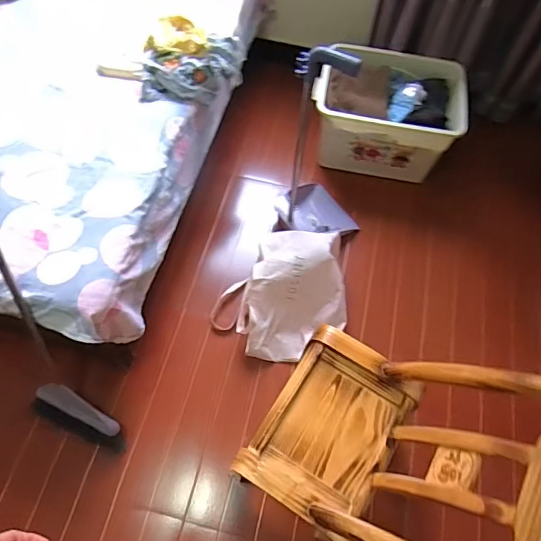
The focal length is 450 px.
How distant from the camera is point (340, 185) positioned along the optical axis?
1590 mm

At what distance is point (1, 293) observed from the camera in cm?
101.0

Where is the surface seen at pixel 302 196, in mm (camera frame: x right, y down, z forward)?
(111, -260, 1582)

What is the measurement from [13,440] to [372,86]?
4.851ft

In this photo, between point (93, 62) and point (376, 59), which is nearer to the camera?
point (93, 62)

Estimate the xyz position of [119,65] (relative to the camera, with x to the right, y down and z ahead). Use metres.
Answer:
(-0.419, -0.568, 1.250)

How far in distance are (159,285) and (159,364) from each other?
0.26 meters

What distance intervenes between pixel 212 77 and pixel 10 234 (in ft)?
2.17

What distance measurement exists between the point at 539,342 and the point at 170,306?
45.01 inches

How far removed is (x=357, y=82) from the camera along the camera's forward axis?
57.37 inches

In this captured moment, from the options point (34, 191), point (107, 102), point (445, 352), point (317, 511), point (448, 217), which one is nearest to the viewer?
point (317, 511)

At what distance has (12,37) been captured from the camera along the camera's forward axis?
51.67 inches

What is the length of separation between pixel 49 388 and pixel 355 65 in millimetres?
1080

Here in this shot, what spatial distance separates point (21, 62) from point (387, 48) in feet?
3.72

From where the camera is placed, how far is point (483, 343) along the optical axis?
1378 mm

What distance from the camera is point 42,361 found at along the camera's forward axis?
4.131ft

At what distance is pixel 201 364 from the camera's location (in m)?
1.34

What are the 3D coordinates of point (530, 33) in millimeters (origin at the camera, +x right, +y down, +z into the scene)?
(804, -733, 1395)

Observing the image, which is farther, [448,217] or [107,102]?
[448,217]

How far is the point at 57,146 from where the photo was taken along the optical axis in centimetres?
117.2

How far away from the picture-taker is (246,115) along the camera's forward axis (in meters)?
1.60

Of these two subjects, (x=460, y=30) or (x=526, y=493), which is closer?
(x=526, y=493)

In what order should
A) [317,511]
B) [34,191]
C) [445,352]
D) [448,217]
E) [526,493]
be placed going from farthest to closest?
[448,217]
[445,352]
[34,191]
[317,511]
[526,493]
